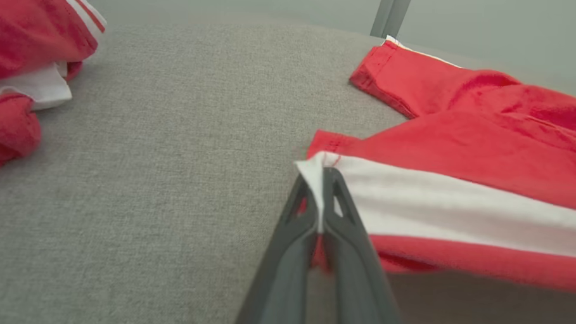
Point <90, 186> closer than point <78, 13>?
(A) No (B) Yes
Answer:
(B)
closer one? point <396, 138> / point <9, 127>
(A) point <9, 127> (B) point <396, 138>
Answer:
(A)
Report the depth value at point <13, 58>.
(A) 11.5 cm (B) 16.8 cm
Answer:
(B)
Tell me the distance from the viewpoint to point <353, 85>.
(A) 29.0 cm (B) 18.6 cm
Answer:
(A)
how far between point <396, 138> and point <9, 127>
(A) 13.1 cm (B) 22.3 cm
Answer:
(B)
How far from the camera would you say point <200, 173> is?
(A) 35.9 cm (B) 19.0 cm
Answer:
(B)
